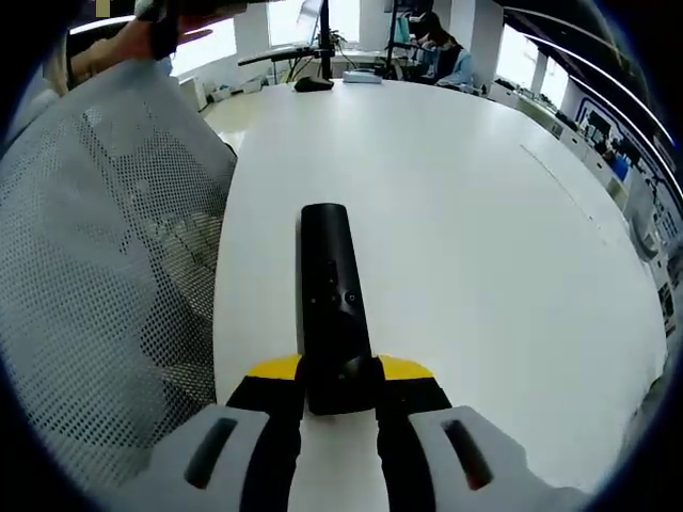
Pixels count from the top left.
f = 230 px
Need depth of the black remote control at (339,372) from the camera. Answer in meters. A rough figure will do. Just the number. 0.11
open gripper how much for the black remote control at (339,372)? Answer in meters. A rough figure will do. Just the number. 0.04
